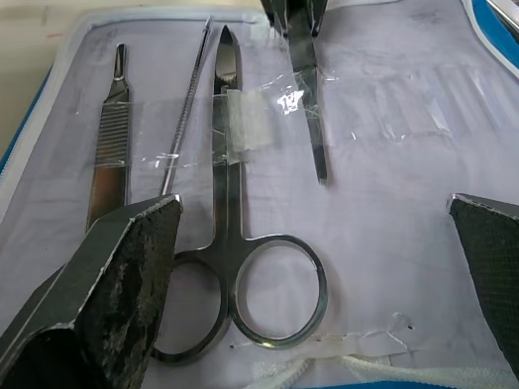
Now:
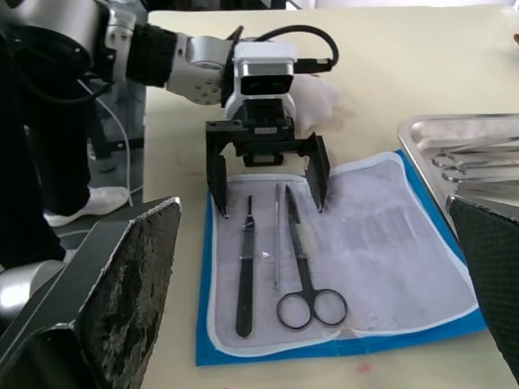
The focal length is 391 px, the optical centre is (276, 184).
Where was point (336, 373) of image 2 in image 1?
out of view
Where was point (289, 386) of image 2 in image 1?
out of view
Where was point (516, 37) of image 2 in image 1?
out of view
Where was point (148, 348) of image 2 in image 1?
on the gripper
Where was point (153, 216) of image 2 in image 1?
on the gripper
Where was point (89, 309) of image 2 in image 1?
on the gripper
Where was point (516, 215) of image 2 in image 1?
on the gripper
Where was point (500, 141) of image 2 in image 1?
out of view
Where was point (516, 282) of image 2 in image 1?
on the gripper
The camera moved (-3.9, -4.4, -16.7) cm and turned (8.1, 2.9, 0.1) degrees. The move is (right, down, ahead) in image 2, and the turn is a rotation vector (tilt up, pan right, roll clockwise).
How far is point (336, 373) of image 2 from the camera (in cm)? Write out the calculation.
Same point in image 1: out of view, so can't triangulate
Depth by eye ≈ 22.6 cm
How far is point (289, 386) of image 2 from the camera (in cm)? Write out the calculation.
Same point in image 1: out of view, so can't triangulate
Depth by eye ≈ 22.0 cm
